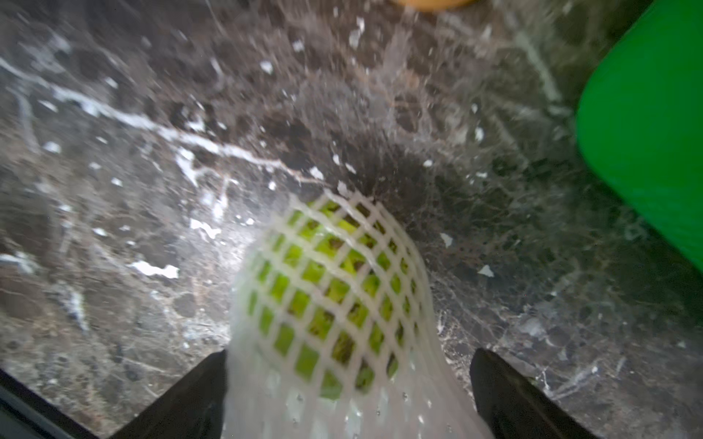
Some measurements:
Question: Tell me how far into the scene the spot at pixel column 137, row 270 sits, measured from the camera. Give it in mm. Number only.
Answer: 160

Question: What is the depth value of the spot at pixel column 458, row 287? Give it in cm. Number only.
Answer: 14.1

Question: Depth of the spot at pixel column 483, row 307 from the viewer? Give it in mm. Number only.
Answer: 142

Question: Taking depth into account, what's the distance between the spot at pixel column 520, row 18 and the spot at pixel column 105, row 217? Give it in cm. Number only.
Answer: 25.7

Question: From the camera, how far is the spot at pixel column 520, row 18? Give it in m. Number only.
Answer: 0.120

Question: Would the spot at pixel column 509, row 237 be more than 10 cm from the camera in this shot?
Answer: Yes.

